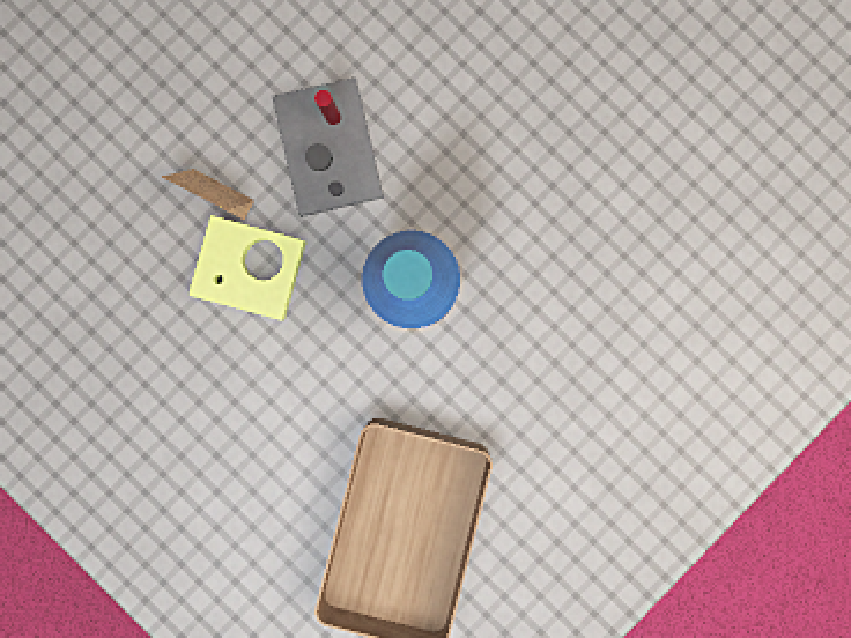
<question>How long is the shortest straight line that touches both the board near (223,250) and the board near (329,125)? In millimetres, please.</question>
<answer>about 19 mm</answer>
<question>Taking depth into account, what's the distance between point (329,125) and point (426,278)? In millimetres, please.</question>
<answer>about 257 mm</answer>
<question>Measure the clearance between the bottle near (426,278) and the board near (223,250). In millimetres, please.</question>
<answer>about 65 mm</answer>
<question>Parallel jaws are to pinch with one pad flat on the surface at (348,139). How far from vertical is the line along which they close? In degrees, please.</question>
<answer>about 0 deg</answer>
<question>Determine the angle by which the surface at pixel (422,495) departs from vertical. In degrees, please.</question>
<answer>about 90 deg</answer>
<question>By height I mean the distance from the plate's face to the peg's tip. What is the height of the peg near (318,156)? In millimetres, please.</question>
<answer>about 11 mm</answer>
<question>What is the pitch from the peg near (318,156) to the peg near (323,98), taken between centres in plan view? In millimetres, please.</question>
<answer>about 36 mm</answer>
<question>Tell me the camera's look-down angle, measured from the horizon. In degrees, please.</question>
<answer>about 89 deg</answer>
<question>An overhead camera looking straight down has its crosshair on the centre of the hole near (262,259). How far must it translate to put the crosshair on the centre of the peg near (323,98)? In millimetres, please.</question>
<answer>about 130 mm</answer>
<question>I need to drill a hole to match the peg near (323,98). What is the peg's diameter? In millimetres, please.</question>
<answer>about 13 mm</answer>
